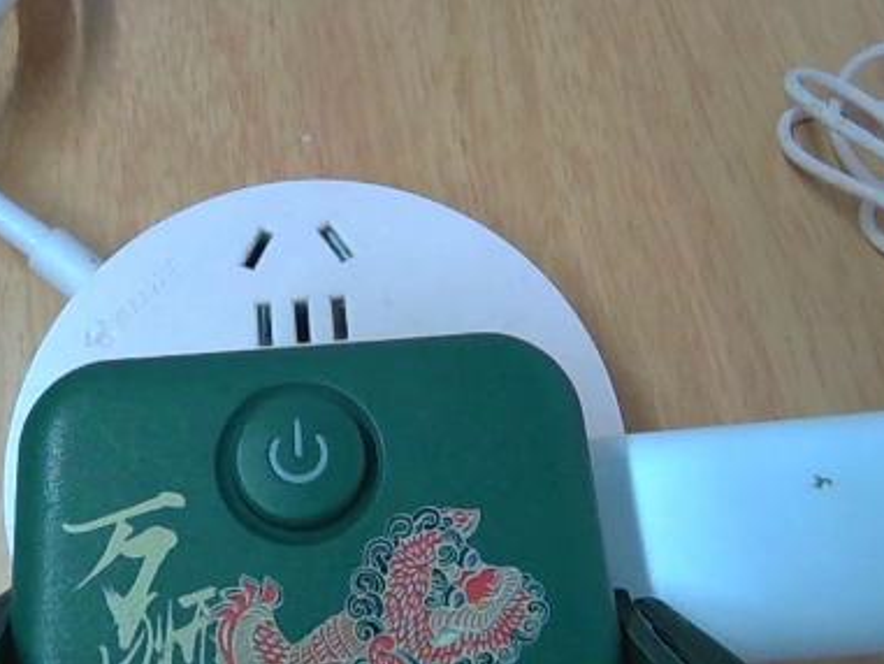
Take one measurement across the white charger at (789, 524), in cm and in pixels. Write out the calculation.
Actual size ≈ 2.5 cm
Endpoints: (780, 423), (801, 659)
Size in pixels = sqrt((801 - 780)^2 + (659 - 423)^2) = 237 px
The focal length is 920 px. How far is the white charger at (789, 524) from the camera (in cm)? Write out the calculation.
Depth = focal length * actual size / size in pixels = 920 * 2.5 / 237 = 9.7 cm
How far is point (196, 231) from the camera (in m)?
0.16
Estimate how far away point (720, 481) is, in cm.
9.9
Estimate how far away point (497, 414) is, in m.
0.09
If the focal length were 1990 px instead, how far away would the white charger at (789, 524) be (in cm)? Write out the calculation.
Depth = focal length * actual size / size in pixels = 1990 * 2.5 / 237 = 21.0 cm
